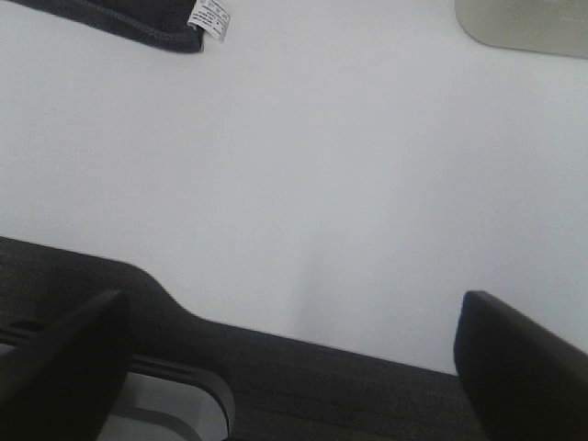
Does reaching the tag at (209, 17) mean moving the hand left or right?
Left.
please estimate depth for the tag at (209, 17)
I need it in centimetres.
32.4 centimeters.
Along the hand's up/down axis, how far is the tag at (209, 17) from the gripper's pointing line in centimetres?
7.9 centimeters up.
